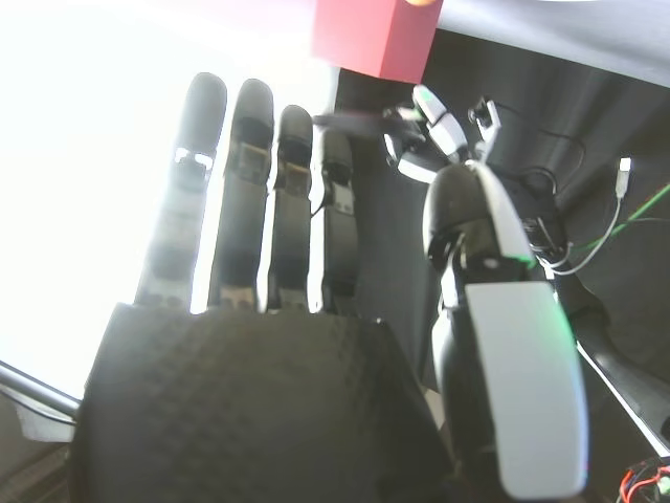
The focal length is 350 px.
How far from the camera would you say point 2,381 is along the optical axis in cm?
37.1

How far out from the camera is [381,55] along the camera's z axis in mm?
386
